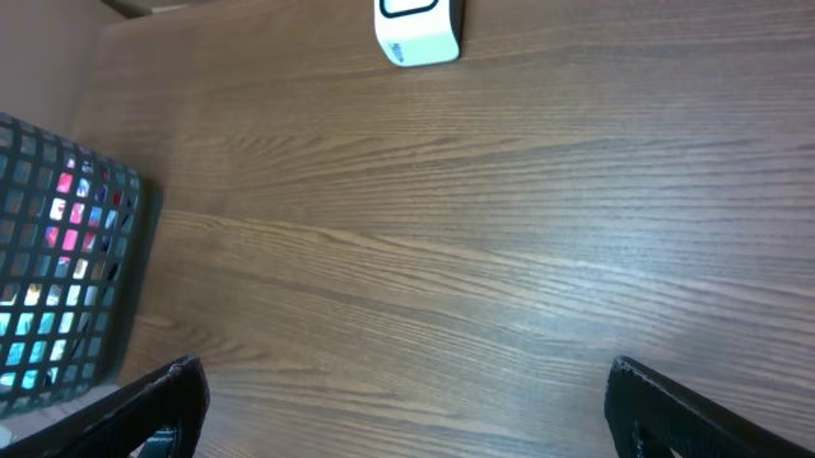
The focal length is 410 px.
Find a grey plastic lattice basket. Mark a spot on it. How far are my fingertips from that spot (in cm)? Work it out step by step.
Where the fingertips would meet: at (402, 378), depth ≈ 9.5 cm
Grey plastic lattice basket: at (80, 202), depth ≈ 52.8 cm
Forward = object depth − fingertip depth = 52.8 − 9.5 = 43.3 cm
Right of the fingertips ≈ -41.7 cm
Down from the fingertips ≈ -6.6 cm
Straight-line distance = √(forward² + right² + down²) = √(43.3² + (-41.7)² + (-6.6)²) = 60.5 cm
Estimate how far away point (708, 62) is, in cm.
36.7
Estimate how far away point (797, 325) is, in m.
0.306
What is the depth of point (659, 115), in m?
0.376
